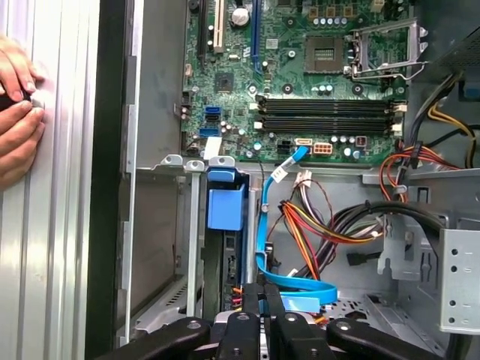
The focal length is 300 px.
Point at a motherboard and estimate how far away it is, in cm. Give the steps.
Pixel: (280, 78)
Edges: (184, 82), (406, 82)
Size in pixels = 406 - 184 = 222 px
Physical size ~ 24.4 cm
Distance from the camera = focal length * physical size / size in pixels = 300 * 24.4 / 222 = 33.0 cm
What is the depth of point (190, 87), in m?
0.345
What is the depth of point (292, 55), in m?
0.328
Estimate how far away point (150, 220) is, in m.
0.277
